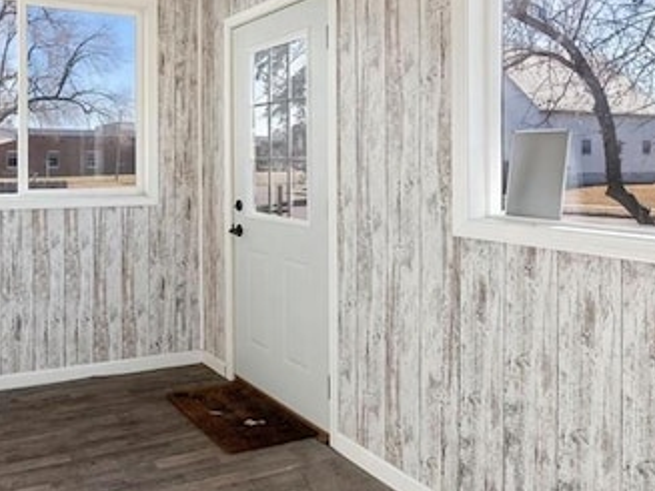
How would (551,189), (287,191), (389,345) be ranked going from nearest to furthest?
1. (551,189)
2. (389,345)
3. (287,191)

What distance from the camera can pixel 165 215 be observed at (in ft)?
13.6

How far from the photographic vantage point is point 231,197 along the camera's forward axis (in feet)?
13.1

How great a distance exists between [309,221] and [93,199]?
1.49 meters

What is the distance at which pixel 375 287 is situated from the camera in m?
2.89

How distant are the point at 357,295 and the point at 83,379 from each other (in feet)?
6.41

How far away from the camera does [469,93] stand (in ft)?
7.89

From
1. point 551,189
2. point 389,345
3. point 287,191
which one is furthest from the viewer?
point 287,191

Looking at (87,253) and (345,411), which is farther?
(87,253)

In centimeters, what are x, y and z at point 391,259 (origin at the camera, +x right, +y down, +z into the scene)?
(25, 5, 280)

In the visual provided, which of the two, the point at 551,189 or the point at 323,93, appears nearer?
the point at 551,189

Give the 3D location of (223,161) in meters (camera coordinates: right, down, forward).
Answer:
(-0.67, -0.54, 4.00)

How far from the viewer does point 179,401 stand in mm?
3596

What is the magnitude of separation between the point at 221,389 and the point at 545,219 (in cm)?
225

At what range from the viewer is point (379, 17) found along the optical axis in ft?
9.00

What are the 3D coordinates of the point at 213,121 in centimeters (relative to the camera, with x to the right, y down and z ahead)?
(-76, -82, 412)

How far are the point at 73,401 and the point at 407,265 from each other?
2.08 meters

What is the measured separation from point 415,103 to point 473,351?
96 cm

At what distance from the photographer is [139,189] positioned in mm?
4113

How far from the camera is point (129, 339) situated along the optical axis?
408 cm

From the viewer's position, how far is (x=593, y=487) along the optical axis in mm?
2179

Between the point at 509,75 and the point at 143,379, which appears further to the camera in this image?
the point at 143,379

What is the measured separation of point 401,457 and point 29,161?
266cm
